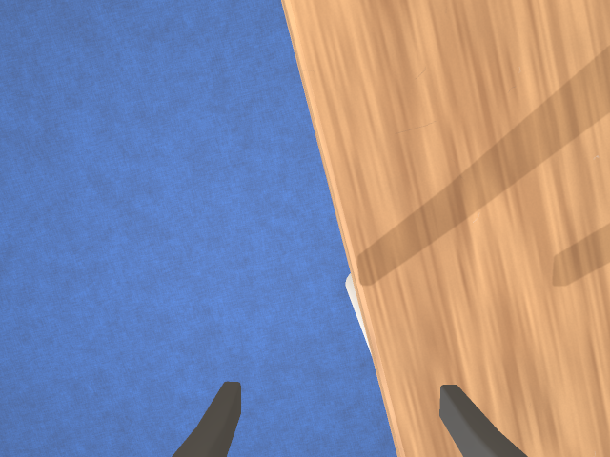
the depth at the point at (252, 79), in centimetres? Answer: 103.9 cm
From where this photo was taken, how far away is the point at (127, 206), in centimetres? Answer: 108.4 cm
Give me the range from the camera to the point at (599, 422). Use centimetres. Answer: 15.6 cm
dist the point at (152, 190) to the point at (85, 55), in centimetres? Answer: 44.6 cm
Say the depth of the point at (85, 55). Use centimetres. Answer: 104.0 cm
